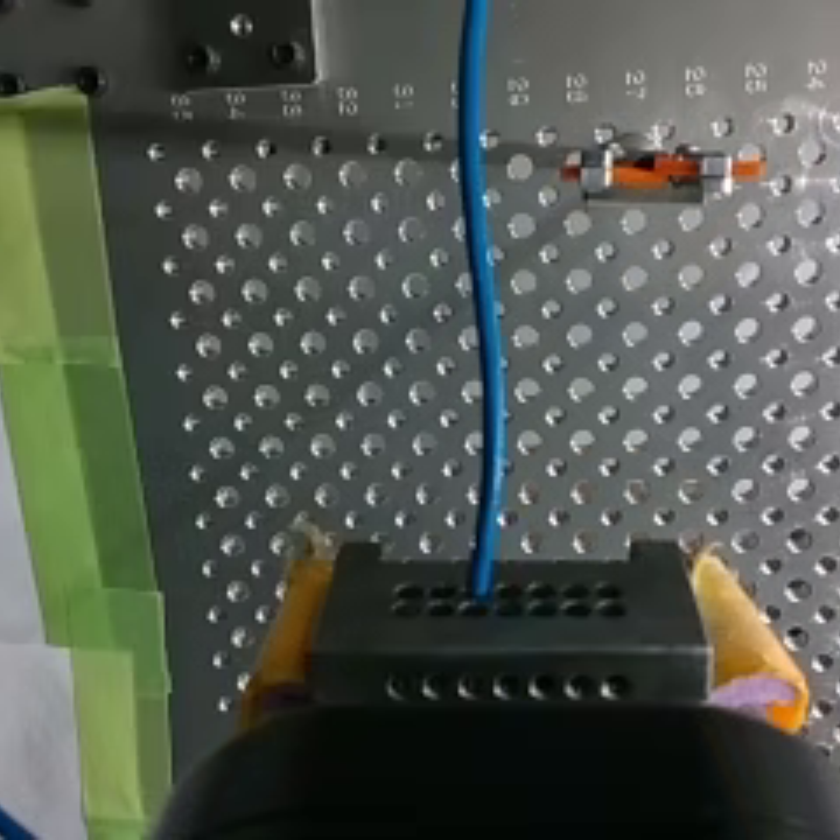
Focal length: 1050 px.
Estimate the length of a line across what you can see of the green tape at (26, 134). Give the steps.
Real size ≈ 4.8 cm
Edges: (19, 472), (133, 452)
Size in pixels = √((133 − 19)² + (472 − 452)²) = 116 px
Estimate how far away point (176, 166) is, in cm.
38.1
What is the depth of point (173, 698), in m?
0.44
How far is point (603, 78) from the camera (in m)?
0.36
